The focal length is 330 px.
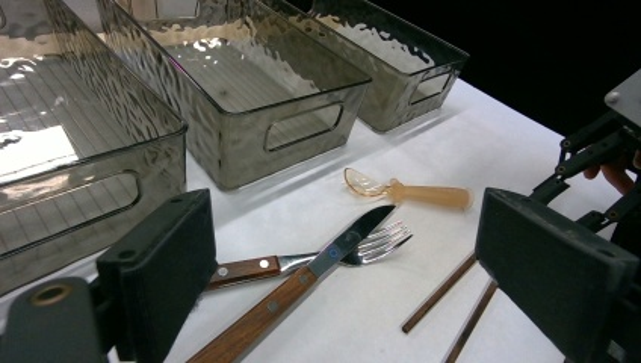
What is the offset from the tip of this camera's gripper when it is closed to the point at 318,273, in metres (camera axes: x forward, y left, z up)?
(0.111, 0.011, -0.056)

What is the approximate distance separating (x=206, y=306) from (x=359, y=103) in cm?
21.2

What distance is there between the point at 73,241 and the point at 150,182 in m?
0.05

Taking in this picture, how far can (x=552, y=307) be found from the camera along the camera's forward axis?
7.1cm

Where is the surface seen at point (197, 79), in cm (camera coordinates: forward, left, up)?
(36.8, 13.7, 11.5)

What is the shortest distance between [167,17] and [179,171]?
0.919 feet

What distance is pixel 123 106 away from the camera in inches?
10.23

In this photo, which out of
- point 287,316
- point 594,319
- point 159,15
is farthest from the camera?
point 159,15

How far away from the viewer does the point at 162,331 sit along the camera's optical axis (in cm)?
6.8

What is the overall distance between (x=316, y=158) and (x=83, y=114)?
8.28 inches

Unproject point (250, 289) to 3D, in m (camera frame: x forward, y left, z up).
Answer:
(0.211, 0.044, -0.070)

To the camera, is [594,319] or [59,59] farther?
[59,59]

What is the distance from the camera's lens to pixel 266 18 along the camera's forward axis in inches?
14.93

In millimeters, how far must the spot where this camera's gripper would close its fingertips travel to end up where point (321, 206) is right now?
166

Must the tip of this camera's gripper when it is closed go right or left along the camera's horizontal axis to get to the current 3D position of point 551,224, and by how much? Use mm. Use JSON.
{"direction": "right", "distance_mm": 41}

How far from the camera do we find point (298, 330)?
20.0cm

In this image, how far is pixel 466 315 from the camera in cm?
23.3

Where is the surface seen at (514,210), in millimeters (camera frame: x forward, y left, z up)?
(81, -49, -7)

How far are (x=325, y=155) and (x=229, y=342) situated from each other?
0.644 ft

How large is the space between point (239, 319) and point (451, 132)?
0.35 metres

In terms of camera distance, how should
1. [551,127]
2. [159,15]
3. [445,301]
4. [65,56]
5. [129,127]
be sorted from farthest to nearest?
[551,127] > [159,15] > [65,56] > [129,127] > [445,301]

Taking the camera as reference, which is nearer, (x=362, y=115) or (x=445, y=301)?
(x=445, y=301)

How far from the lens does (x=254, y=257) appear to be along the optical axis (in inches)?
8.97

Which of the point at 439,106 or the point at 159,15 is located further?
the point at 439,106

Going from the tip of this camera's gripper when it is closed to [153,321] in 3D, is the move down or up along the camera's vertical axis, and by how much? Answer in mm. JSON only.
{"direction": "down", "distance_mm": 21}

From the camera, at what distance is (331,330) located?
20.4 centimetres

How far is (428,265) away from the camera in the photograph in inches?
10.15
